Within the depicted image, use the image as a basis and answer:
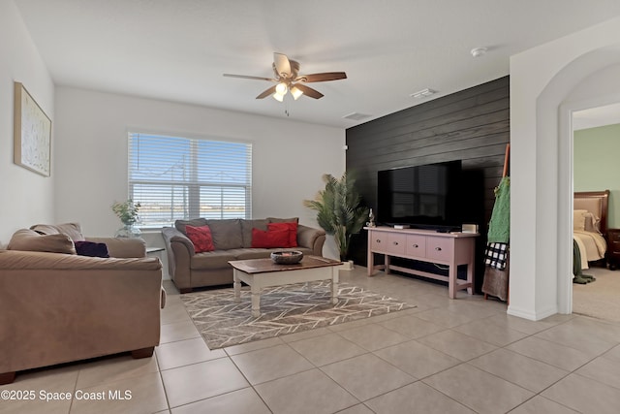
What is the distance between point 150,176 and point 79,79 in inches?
57.6

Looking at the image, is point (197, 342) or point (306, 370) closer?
point (306, 370)

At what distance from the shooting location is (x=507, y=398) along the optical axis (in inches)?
74.1

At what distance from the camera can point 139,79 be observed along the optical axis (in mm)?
4059

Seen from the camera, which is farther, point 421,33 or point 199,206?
point 199,206

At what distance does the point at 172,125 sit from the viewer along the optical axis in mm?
5031

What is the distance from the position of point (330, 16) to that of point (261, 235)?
10.7 feet

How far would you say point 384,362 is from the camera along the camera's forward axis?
2322mm

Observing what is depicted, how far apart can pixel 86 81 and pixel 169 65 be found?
138cm

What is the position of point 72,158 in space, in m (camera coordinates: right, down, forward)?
(-3.15, -0.64, 4.44)

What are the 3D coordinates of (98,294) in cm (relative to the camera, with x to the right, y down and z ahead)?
(-141, 58, 223)

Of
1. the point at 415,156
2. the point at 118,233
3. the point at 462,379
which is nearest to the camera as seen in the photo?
the point at 462,379

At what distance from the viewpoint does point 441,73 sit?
3840 mm

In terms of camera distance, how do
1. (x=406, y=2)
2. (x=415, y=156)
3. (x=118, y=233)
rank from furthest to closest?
(x=415, y=156), (x=118, y=233), (x=406, y=2)

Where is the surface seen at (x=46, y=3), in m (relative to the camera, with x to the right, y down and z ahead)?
(-1.99, -1.54, 2.54)

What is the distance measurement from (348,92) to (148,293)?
3440 millimetres

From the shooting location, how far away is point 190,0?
8.16 ft

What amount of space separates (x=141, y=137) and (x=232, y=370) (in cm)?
389

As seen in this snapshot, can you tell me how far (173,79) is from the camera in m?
4.04

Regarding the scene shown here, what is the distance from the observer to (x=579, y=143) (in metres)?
6.43

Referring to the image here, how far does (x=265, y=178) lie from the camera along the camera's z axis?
228 inches

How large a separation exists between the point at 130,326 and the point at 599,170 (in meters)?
7.79

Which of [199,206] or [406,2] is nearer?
[406,2]
